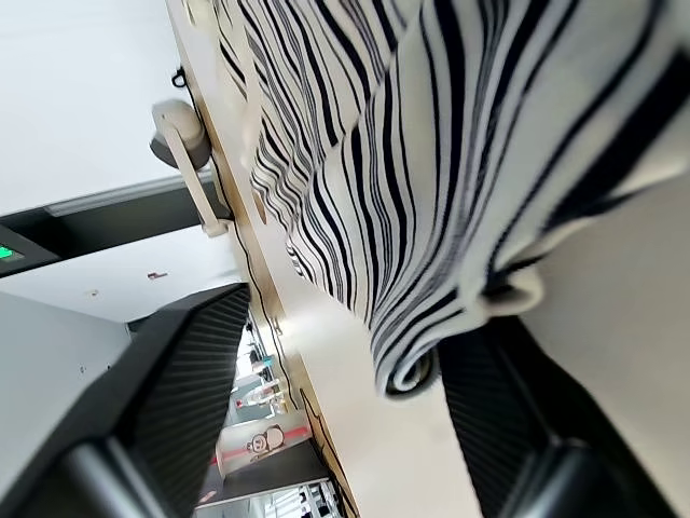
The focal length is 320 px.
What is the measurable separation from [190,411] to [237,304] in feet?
0.098

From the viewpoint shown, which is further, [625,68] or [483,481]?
[483,481]

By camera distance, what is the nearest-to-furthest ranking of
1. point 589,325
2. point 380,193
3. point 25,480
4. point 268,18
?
point 25,480, point 589,325, point 380,193, point 268,18

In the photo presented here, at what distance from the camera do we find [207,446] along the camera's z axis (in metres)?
0.076

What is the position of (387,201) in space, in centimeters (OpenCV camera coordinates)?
(1.1, -2.0, 8.5)

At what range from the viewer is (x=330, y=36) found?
0.097 meters

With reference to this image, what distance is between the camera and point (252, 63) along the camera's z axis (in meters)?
0.159

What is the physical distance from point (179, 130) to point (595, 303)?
0.691 m

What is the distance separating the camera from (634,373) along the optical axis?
62mm

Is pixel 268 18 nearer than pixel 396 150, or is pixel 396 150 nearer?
pixel 396 150

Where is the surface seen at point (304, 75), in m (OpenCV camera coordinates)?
(-0.015, -0.072, 0.117)

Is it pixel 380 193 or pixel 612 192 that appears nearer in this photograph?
pixel 612 192

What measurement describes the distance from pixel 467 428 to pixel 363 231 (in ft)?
0.197

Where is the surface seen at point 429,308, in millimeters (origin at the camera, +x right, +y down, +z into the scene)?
(19, 7, 75)

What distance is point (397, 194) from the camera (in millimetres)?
81

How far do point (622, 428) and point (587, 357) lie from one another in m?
0.016

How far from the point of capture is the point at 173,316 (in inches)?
2.73

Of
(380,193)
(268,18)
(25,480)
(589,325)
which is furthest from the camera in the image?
(268,18)

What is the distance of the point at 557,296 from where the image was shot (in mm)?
69

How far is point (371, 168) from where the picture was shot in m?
0.088

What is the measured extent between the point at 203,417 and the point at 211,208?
0.699m

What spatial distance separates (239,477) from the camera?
0.574m
